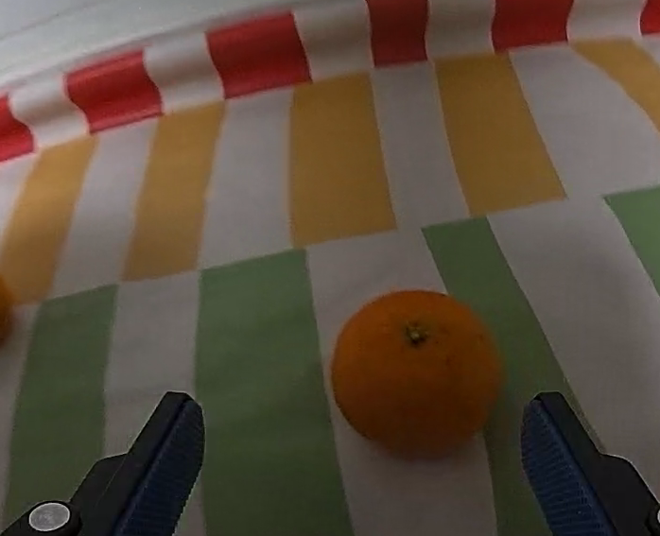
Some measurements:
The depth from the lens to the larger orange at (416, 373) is 13 cm.
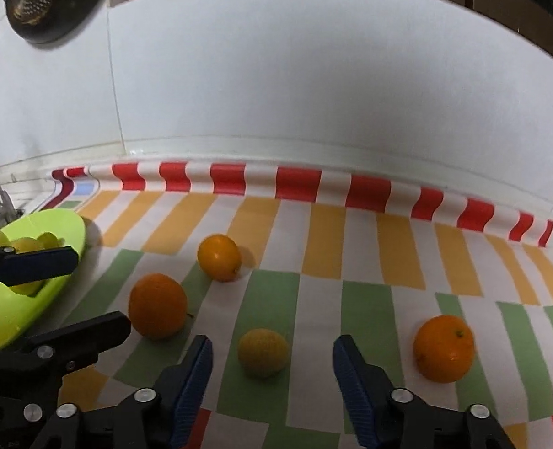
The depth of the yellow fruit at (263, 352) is 13 cm.
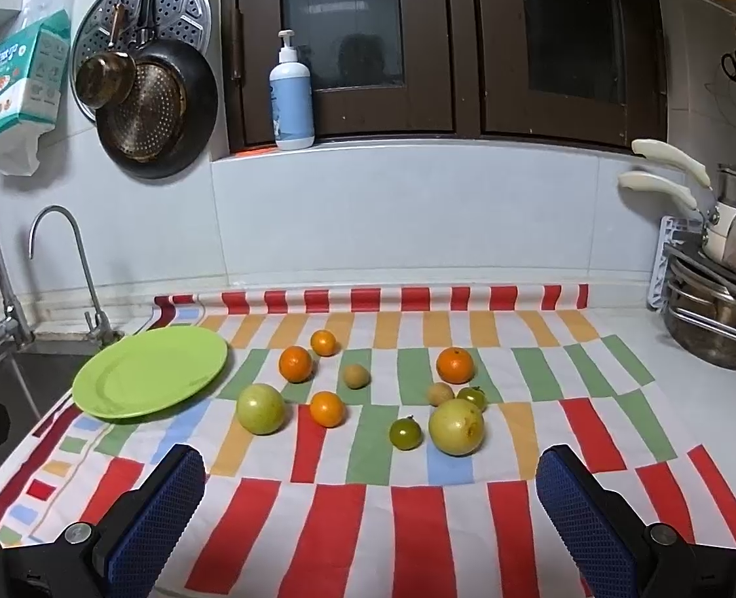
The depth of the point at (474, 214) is 56 cm.
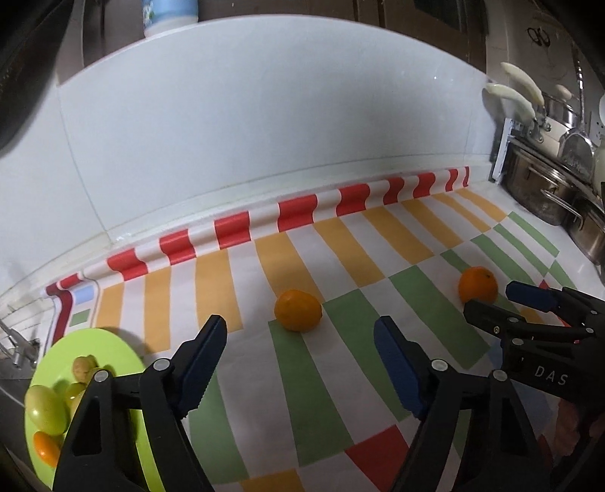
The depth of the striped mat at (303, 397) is 13 cm.
